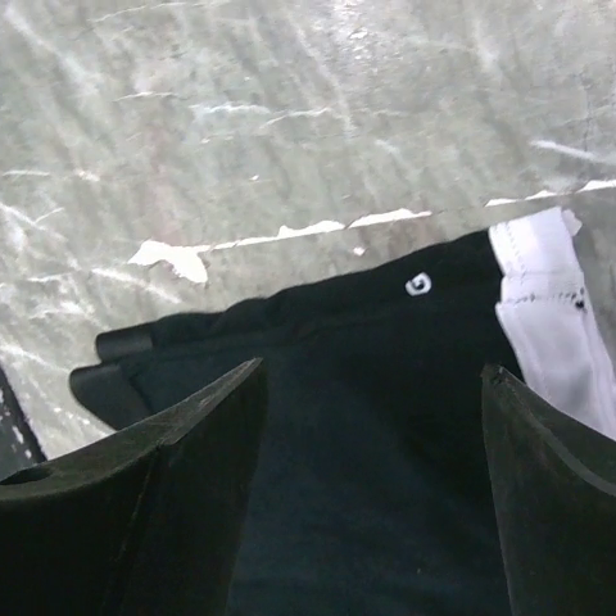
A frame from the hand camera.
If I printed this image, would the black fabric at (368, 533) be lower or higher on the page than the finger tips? Lower
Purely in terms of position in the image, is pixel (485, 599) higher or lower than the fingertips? Lower
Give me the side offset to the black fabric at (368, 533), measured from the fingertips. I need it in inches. Left 0.1 inches
